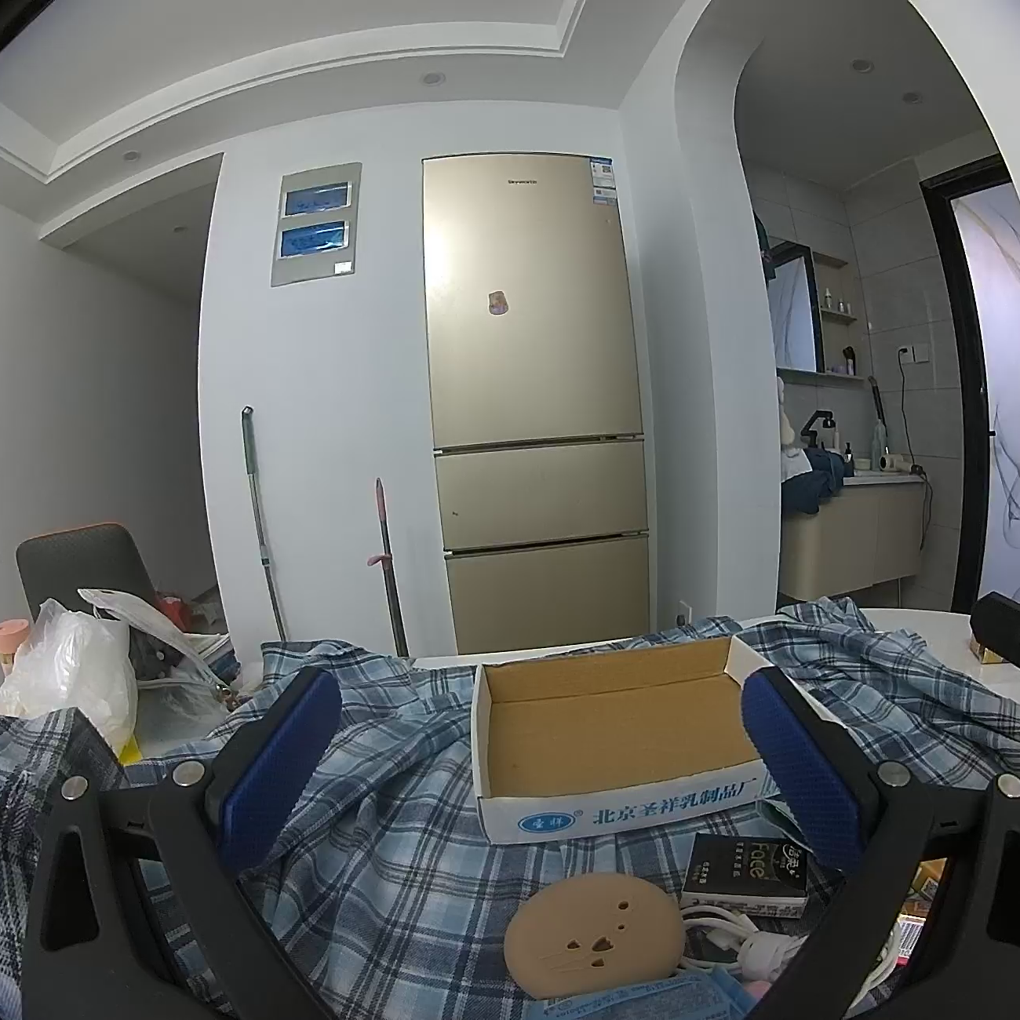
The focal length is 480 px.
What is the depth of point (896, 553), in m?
1.474
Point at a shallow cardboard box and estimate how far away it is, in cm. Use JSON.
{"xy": [606, 741], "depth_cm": 34.1}
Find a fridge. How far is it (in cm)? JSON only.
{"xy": [527, 288], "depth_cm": 107.5}
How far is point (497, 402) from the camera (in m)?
1.111
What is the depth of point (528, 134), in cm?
143.9
